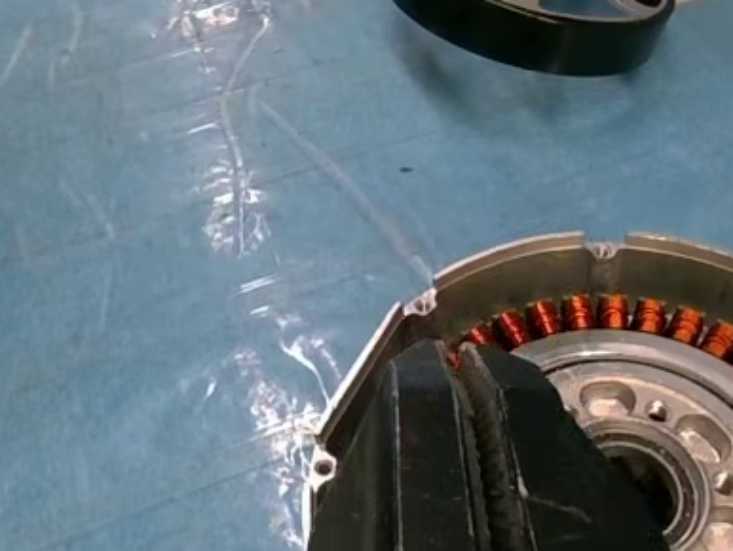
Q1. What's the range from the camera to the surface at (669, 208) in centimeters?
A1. 18.5

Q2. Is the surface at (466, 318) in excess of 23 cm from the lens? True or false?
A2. false

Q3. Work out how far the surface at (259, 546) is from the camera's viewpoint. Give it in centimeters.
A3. 14.2

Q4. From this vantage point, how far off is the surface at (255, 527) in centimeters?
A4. 14.5

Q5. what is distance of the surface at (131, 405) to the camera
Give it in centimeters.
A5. 16.5

